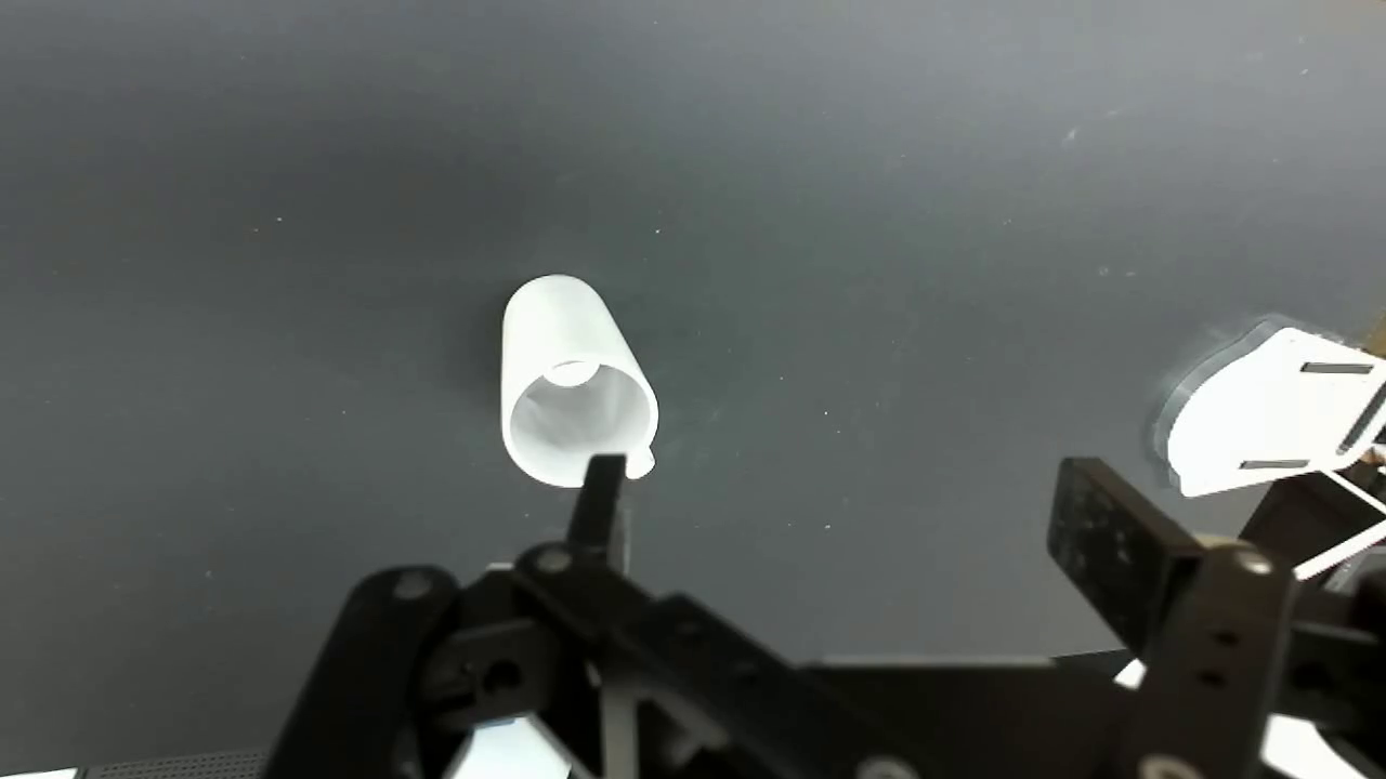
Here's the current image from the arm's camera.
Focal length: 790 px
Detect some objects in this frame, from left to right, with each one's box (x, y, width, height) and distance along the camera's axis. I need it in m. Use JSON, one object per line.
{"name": "white plastic object", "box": [500, 275, 158, 213], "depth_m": 0.534}
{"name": "white plastic object", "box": [1163, 324, 223, 173], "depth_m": 0.767}

